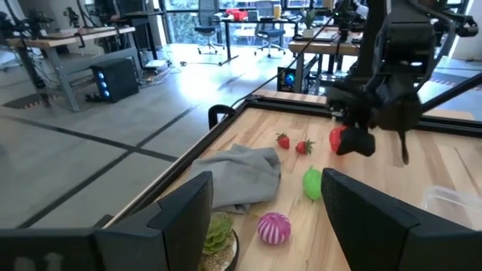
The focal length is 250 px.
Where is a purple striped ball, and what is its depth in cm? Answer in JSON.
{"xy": [273, 224], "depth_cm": 39.8}
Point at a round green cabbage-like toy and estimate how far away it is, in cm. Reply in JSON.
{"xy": [312, 177], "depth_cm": 49.5}
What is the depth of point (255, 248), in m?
0.407
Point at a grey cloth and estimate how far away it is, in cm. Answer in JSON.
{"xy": [245, 168], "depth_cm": 50.9}
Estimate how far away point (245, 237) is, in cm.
42.7
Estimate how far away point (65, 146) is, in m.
2.388
